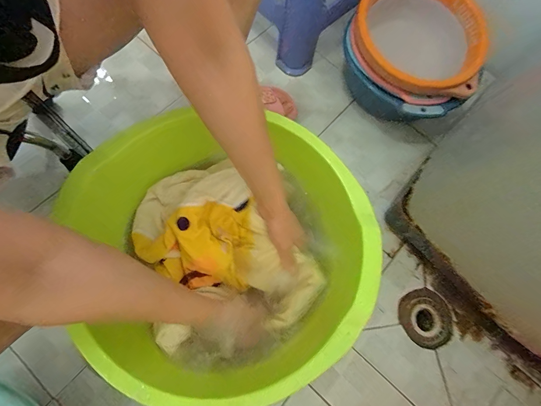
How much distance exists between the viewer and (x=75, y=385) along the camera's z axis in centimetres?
49.7

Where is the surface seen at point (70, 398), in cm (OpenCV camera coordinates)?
(-33.5, 32.8, 49.0)

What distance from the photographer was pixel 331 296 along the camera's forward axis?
0.464 m

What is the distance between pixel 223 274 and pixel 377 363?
0.337 meters

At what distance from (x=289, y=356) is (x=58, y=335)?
1.345 ft

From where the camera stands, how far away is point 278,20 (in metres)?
0.652

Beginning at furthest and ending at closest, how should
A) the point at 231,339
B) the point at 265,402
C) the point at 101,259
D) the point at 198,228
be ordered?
the point at 198,228 → the point at 231,339 → the point at 265,402 → the point at 101,259

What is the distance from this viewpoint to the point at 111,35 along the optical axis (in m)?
0.366

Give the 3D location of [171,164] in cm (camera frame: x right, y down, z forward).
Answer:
(-19.6, -7.7, 58.3)

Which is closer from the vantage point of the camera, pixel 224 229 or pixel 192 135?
pixel 224 229

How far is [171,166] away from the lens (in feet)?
1.911

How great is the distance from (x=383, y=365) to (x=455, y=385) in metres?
0.129

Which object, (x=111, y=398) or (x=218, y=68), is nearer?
(x=218, y=68)

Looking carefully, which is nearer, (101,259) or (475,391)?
(101,259)

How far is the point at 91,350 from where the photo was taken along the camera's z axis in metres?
0.364

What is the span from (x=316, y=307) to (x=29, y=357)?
499 mm

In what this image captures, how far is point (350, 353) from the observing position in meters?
0.546

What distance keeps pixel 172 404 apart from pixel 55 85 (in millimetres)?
452

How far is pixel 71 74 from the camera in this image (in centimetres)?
40.6

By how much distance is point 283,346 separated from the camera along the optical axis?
1.521 feet

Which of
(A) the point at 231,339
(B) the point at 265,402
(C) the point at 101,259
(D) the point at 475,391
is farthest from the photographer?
(D) the point at 475,391

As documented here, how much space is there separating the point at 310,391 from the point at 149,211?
426mm

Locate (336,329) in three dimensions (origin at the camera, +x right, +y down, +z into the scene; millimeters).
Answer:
(94, 180, 416)
